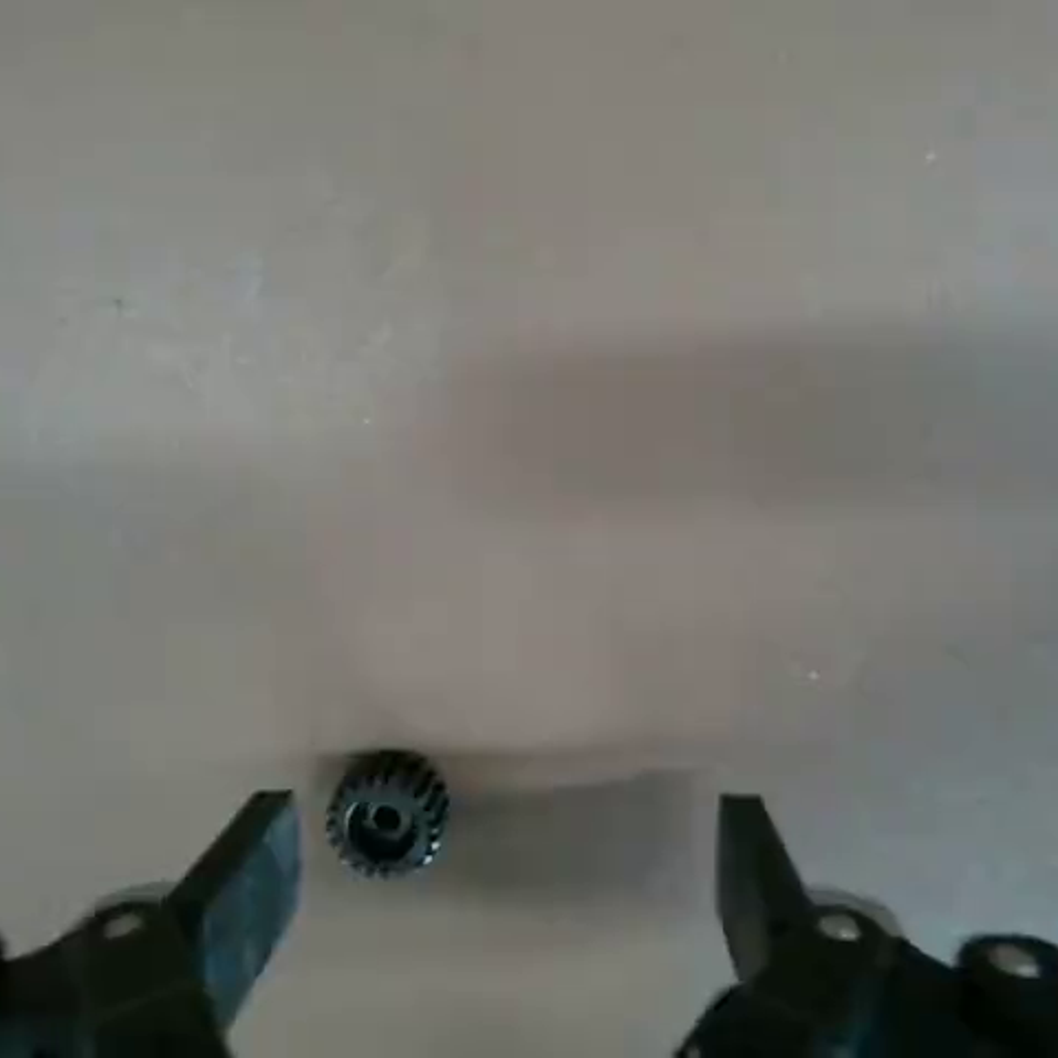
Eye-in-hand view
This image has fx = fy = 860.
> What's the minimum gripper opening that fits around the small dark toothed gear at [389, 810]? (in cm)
roughly 2.2cm
